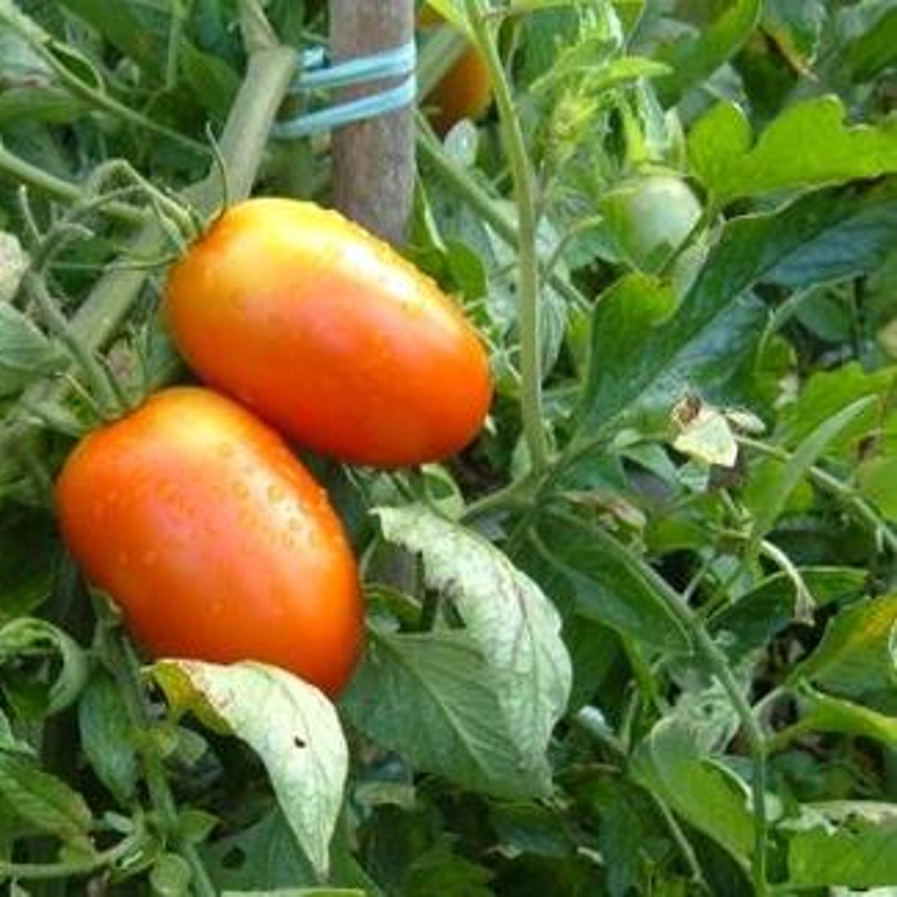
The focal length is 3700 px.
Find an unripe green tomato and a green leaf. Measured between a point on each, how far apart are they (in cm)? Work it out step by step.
Unripe green tomato: pixel (649, 219), depth ~ 95.4 cm
Green leaf: pixel (495, 658), depth ~ 79.4 cm
Gap in the image plane ~ 11.6 cm
Depth gap = 95.4 - 79.4 = 16.0 cm
Straight-line distance = sqrt(gap in the image plane**2 + depth gap**2) = sqrt(11.6**2 + 16.0**2) = 19.8 cm
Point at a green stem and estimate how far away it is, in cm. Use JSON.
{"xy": [746, 724], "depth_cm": 86.7}
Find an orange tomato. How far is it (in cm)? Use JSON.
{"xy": [329, 335], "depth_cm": 83.4}
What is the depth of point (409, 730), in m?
0.856
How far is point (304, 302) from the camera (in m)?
0.834
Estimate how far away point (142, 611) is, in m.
0.819
